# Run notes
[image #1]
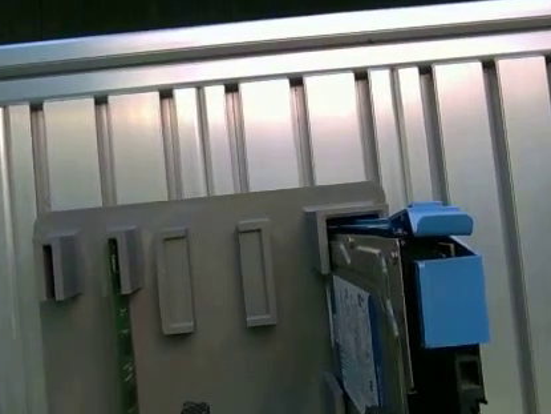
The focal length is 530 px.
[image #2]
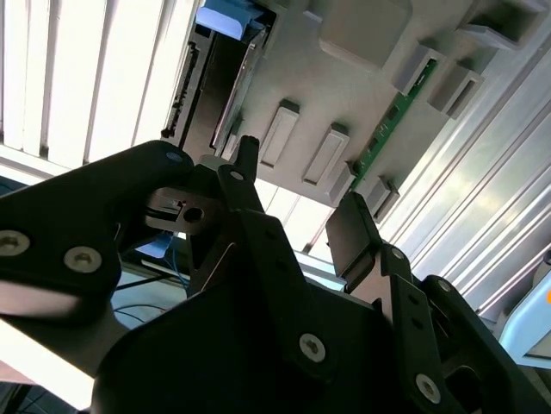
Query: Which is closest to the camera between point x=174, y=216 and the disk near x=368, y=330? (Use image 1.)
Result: disk near x=368, y=330
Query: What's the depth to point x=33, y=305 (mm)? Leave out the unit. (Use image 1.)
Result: 304
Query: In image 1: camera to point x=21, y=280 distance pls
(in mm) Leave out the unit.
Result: 304
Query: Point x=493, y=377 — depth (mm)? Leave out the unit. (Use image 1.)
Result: 318
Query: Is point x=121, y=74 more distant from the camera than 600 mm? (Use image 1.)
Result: no
